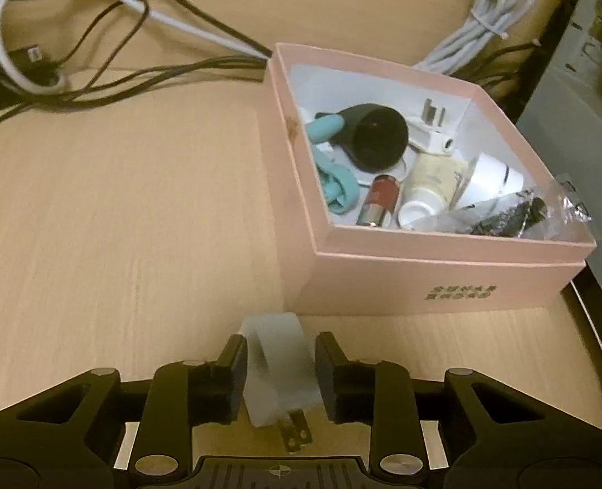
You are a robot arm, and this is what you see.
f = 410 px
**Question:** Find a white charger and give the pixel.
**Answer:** (280, 367)

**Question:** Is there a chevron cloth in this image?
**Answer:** nope

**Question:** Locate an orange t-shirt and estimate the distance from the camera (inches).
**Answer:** not in frame

